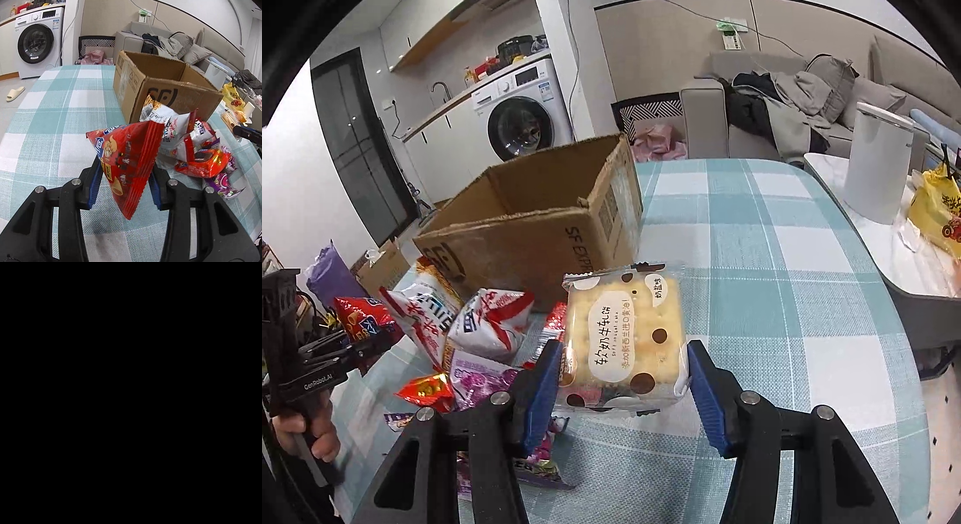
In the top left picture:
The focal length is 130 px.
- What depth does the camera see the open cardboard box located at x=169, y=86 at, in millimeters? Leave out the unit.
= 189
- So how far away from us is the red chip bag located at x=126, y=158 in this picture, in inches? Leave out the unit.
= 3.1
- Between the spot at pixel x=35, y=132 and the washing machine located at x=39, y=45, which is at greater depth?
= washing machine located at x=39, y=45
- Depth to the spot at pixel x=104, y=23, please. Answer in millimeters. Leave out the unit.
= 1449
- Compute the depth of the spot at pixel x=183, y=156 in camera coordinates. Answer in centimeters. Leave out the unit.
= 17.8
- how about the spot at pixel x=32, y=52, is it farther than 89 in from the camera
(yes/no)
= No.
